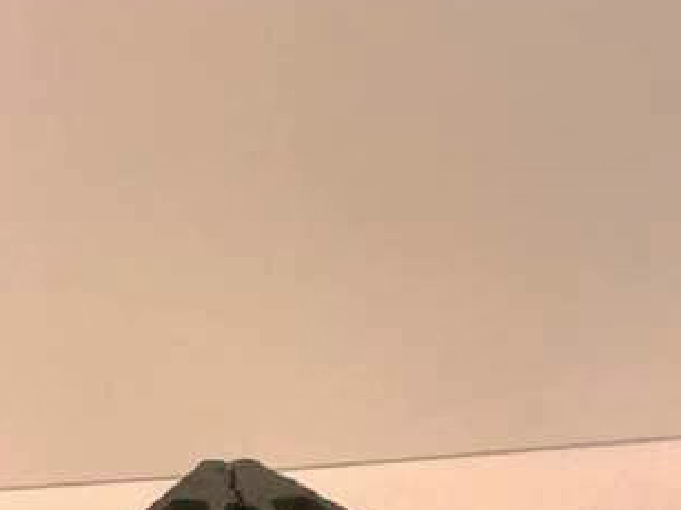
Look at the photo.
Give the 3D distance separating the spot at (267,9) and the spot at (362,222).
Answer:
They're about 153 mm apart.
Estimate the distance from the camera to the spot at (262,273).
Answer:
About 652 mm.
Which of the spot at (622,362) and the spot at (267,9) is at the front, depth-wise?
Answer:
The nearer one is the spot at (267,9).
Give the depth of the spot at (9,362) relative to the camera.
Answer:
Its depth is about 653 mm.
Is the camera more than 440 mm away from the spot at (12,67)? Reply YES or NO.
Answer:
YES
I want to know how far the spot at (524,200) is from the camera.
Answer:
The camera is 660 mm from the spot at (524,200).
Taking depth into account, what's the distance between the spot at (9,362) and the spot at (12,67)?
Answer:
My estimate is 213 mm.
